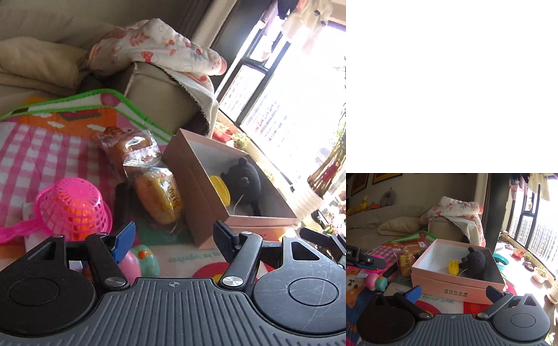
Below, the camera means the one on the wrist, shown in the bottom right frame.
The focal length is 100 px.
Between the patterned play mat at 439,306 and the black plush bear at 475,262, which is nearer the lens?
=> The patterned play mat.
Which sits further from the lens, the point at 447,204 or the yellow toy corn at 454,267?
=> The point at 447,204.
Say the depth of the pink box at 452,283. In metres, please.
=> About 0.189 meters.
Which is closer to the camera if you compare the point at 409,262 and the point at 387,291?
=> The point at 387,291.
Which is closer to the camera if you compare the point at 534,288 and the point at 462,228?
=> The point at 462,228.
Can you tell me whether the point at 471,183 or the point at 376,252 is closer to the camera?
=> The point at 376,252.
